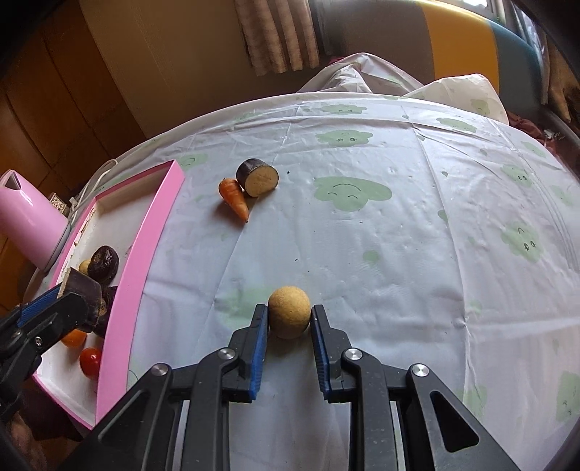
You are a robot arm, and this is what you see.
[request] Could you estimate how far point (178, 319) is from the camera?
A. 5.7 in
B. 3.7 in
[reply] A
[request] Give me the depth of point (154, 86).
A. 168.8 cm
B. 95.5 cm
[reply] B
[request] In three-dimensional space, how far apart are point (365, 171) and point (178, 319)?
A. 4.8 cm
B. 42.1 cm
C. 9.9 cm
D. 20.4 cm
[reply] D
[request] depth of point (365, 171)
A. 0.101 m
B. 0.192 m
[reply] B
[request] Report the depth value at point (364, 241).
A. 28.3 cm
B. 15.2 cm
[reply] B
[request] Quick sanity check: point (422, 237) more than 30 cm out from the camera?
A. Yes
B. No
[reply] B
